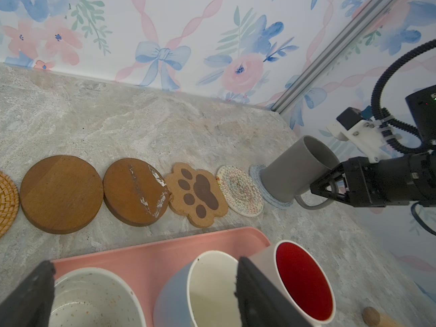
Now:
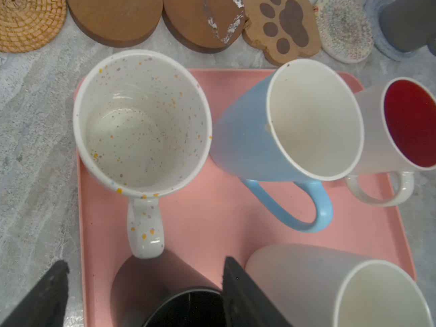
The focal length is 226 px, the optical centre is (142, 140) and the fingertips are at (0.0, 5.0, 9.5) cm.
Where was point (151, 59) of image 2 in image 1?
[91, 274]
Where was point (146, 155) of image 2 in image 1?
out of view
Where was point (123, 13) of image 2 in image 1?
[70, 204]
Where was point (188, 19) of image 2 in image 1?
[124, 201]
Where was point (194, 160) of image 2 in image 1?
out of view
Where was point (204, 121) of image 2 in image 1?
[140, 326]
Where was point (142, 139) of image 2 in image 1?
out of view
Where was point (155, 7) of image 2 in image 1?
[97, 195]
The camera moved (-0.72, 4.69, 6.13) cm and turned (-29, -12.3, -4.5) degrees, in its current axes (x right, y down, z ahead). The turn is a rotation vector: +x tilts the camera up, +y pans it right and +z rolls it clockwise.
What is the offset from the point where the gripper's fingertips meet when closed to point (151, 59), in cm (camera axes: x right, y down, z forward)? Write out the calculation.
In image 1: (91, 274)
Lens distortion: small, but non-square pixels can throw off triangulation
Depth by eye ≈ 14.9 cm
Right of the camera ≈ 0.6 cm
Down from the camera ≈ -5.0 cm
Offset = (right, down, depth) - fingertips = (0.6, -5.0, 14.9) - (0.0, 5.0, 9.5) = (0.6, -10.0, 5.4) cm
Between the fingers? no
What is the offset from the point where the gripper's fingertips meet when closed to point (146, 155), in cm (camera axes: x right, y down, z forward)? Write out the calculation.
In image 1: out of view, so can't triangulate
Depth by eye ≈ 22.7 cm
Right of the camera = (x - centre x) × depth / focal length = (146 - 142) × 22.7 / 226 = 0.4 cm
Down from the camera = (y - centre y) × depth / focal length = (155 - 140) × 22.7 / 226 = 1.5 cm
Offset = (right, down, depth) - fingertips = (0.4, 1.5, 22.7) - (0.0, 5.0, 9.5) = (0.4, -3.5, 13.2) cm
Between the fingers? no
